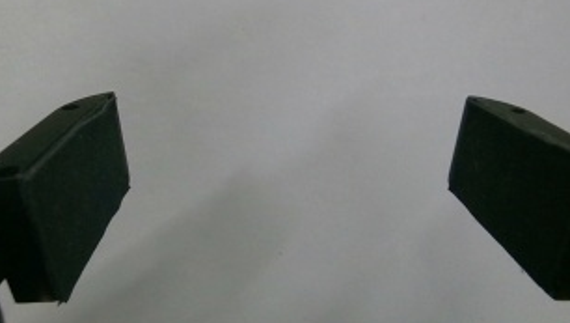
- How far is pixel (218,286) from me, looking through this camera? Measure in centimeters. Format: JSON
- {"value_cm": 12.6}
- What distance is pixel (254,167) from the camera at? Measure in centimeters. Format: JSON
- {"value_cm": 14.4}
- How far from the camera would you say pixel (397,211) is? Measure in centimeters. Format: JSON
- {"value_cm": 14.4}
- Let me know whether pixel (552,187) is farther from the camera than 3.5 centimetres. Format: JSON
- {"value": true}
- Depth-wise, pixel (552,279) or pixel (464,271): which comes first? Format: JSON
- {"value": "pixel (552,279)"}
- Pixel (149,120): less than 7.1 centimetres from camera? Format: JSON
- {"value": false}
